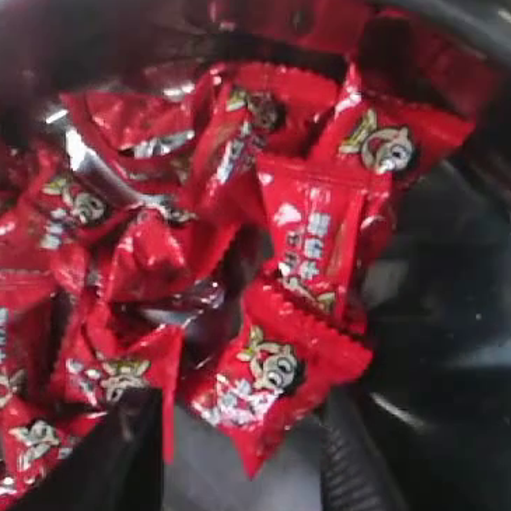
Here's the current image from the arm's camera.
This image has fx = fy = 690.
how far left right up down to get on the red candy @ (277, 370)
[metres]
Right 0.006 metres / up 0.001 metres.
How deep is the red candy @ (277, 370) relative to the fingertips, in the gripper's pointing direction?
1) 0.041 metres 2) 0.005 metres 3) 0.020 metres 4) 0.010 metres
3) 0.020 metres
